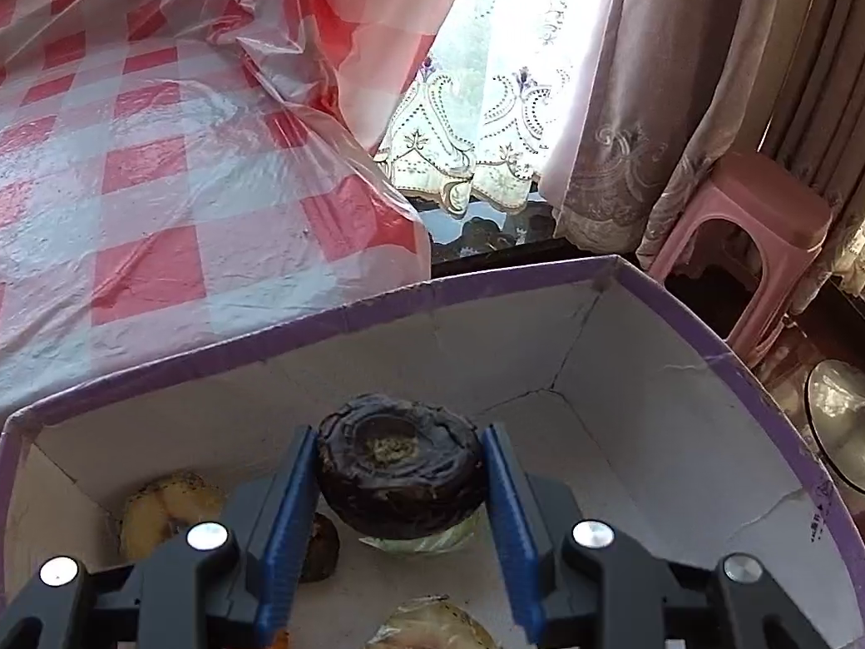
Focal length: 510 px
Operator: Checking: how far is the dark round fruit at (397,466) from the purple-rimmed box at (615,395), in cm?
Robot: 21.3 cm
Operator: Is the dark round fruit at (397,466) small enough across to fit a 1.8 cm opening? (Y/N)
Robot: N
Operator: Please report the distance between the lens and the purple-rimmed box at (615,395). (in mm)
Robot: 278 mm
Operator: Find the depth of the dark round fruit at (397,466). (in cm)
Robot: 10.5 cm
